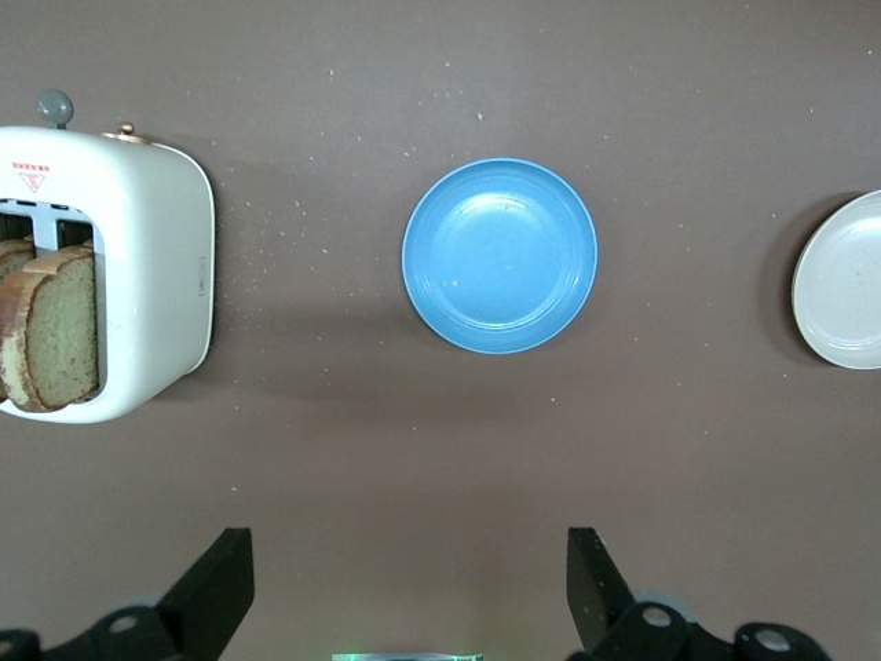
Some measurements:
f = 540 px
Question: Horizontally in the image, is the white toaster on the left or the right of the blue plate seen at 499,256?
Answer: Left.

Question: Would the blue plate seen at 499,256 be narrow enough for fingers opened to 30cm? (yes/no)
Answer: Yes.

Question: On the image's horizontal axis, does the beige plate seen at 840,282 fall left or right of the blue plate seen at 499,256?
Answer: Right.

